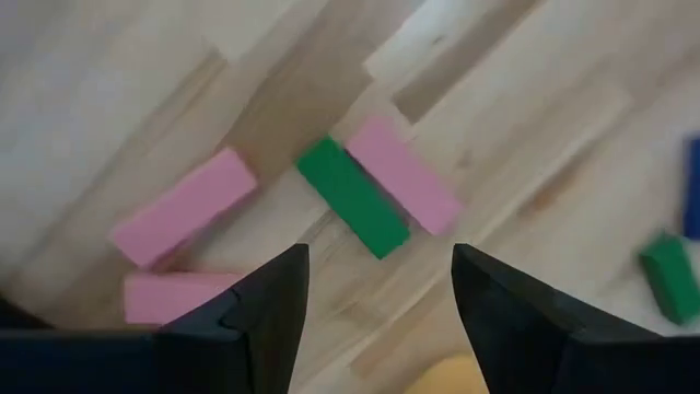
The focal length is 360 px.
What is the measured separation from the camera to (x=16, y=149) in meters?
0.169

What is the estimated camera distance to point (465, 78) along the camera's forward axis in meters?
0.204

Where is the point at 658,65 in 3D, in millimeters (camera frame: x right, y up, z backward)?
(199, 87, -227)

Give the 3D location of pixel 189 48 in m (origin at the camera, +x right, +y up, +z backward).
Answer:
(-0.080, 0.074, -0.172)

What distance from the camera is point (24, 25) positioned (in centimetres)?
15.7

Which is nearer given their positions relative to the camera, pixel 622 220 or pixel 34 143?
pixel 34 143

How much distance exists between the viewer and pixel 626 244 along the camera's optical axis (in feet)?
0.865

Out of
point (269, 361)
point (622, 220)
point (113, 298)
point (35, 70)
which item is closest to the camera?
point (269, 361)

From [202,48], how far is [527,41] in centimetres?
18.0

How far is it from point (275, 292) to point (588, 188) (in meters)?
0.249

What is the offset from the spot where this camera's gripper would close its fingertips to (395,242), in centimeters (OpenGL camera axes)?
(1.6, -0.6, -10.2)

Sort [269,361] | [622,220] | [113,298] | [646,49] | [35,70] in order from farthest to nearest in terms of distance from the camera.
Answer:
1. [622,220]
2. [646,49]
3. [113,298]
4. [35,70]
5. [269,361]

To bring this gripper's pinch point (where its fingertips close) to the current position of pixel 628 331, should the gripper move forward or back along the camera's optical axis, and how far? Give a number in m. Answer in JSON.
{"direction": "back", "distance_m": 0.052}

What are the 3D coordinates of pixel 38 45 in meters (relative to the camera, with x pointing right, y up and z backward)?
(-0.143, 0.071, -0.160)

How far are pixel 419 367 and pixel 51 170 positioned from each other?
252 mm

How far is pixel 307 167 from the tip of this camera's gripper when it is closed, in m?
0.097

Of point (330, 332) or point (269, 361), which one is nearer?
point (269, 361)

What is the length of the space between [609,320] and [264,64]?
0.574 ft

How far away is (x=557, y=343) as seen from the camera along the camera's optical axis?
61 mm

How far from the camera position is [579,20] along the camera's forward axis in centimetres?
20.8

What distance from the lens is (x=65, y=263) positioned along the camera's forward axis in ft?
0.616

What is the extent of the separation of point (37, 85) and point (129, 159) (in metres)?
0.049

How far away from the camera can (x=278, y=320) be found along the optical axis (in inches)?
2.86

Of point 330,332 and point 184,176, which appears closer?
point 184,176

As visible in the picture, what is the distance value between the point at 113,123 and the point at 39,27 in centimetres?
4.8

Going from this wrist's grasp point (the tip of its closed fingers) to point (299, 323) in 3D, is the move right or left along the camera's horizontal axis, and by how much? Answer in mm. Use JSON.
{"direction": "left", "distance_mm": 24}

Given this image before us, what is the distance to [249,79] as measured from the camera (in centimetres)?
18.1
